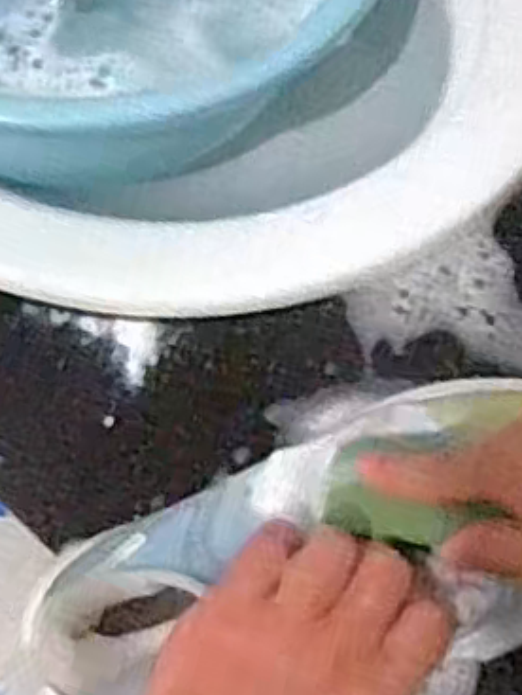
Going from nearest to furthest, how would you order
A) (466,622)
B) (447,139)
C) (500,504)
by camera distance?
(500,504) → (466,622) → (447,139)

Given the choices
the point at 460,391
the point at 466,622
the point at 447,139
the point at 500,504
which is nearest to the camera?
the point at 500,504

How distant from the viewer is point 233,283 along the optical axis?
20.39 inches

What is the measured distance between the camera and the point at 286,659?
398mm

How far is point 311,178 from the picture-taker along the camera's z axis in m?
0.63

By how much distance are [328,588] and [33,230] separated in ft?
0.76

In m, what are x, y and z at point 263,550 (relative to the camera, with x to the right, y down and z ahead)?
(0.001, 0.076, 0.415)

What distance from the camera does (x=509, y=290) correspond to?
1.708 ft

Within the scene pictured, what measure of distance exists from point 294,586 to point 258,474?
6.2 centimetres

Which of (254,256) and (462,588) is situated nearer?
(462,588)

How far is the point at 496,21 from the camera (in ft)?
1.76

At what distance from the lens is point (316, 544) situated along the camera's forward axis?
416mm

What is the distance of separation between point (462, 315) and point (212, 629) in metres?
0.20

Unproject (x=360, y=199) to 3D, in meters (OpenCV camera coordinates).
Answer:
(0.048, -0.072, 0.526)

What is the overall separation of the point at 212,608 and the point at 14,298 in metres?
0.20

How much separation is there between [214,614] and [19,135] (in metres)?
0.26

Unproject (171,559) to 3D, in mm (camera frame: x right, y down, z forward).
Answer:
(-36, 83, 430)

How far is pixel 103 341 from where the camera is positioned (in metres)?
0.52

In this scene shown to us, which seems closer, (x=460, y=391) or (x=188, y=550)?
(x=188, y=550)

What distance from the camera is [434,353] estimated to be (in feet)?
1.69

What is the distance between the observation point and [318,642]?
399mm

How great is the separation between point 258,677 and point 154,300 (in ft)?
0.63

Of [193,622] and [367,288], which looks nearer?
[193,622]
